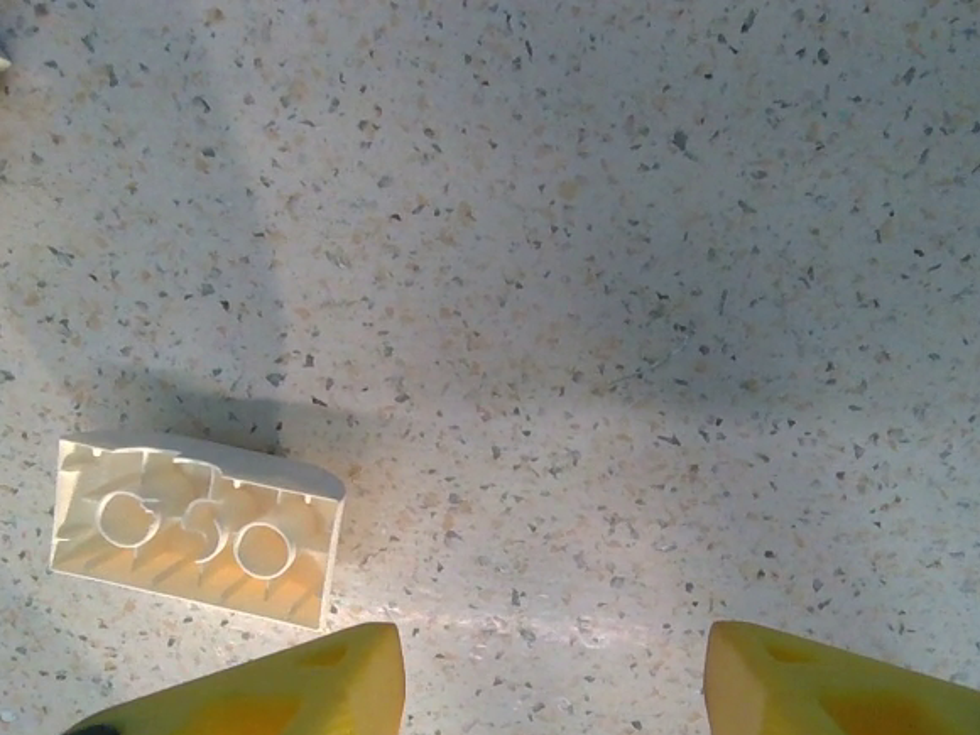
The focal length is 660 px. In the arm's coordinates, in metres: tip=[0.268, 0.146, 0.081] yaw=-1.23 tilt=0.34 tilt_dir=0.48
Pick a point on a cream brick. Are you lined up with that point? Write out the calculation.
Cream brick: pixel (195, 533)
Spot straight below the gripper: (565, 517)
Offset right in the image ≈ -0.081 m
Offset up in the image ≈ 0.002 m
Image right, in the arm's axes = (cos(yaw), sin(yaw)) = (cos(-1.23), sin(-1.23)) = (0.334, -0.942)
Image up, in the arm's axes = (-sin(yaw), cos(yaw)) = (0.942, 0.334)
Move = offset right · image right + offset up · image up = -0.081 · (0.334, -0.942) + 0.002 · (0.942, 0.334) = (-0.025, 0.077) m
Goal = tip + move = (0.268, 0.146) + (-0.025, 0.077) = (0.243, 0.223) m
Length of the move = √((-0.025)² + 0.077²) = 0.081 m
Lined up (within 0.02 m)? 0.081 ≥ 0.02, so no
